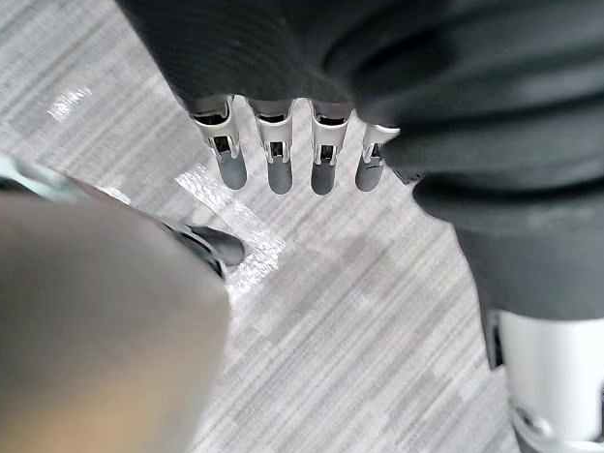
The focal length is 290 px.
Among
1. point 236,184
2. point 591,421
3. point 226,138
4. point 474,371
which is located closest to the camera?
point 591,421

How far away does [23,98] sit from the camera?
52.1 cm

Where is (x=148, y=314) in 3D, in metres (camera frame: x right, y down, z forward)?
(-0.074, 0.042, 0.141)

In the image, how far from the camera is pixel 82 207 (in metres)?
0.16

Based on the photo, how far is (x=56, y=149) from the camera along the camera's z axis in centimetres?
53.2

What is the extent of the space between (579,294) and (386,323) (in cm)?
62.5

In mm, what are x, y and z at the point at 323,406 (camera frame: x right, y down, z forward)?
(47, 384, 614)

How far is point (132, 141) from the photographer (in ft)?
1.81

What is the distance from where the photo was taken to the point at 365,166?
0.15 metres

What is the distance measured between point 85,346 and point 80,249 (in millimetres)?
45

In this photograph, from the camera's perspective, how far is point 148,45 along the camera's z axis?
79 millimetres

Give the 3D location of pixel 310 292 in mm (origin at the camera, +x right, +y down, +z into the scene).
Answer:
(17, 138, 600)

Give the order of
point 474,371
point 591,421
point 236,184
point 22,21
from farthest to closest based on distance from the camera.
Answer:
point 474,371, point 22,21, point 236,184, point 591,421

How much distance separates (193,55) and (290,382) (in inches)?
25.19

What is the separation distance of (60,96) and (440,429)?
1049 millimetres

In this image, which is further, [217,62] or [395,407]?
[395,407]

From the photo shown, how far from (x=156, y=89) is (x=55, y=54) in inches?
6.81

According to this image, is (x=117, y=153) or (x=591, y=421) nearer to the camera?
(x=591, y=421)

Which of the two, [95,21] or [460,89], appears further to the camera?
[95,21]

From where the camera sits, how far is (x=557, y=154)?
0.144 feet

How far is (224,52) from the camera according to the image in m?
0.07

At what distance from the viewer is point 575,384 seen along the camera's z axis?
0.07m

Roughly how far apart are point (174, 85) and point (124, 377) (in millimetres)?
89
